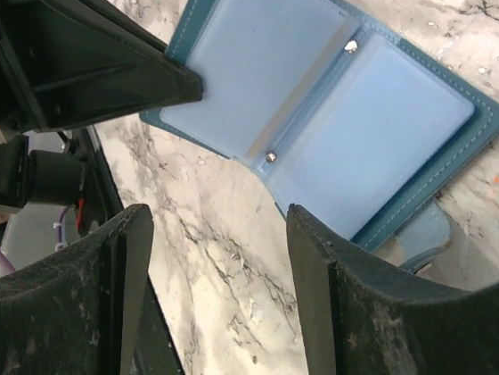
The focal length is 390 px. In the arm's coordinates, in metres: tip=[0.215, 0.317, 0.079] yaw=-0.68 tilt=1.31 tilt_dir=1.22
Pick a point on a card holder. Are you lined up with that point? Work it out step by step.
Card holder: at (358, 113)
Spot straight below the gripper: (327, 224)
Error right in the image ≈ 0.032 m
Error up in the image ≈ 0.045 m
Image right, in the arm's axes = (cos(yaw), sin(yaw)) = (cos(-0.68), sin(-0.68)) = (0.778, -0.629)
Image up, in the arm's axes = (-sin(yaw), cos(yaw)) = (0.629, 0.778)
Move = error right × image right + error up × image up = 0.032 × (0.778, -0.629) + 0.045 × (0.629, 0.778) = (0.053, 0.015) m
Goal = tip + move = (0.215, 0.317) + (0.053, 0.015) = (0.268, 0.332) m
Distance to move = √(0.053² + 0.015²) = 0.055 m
Lined up (within 0.02 m)? 0.055 ≥ 0.02, so no
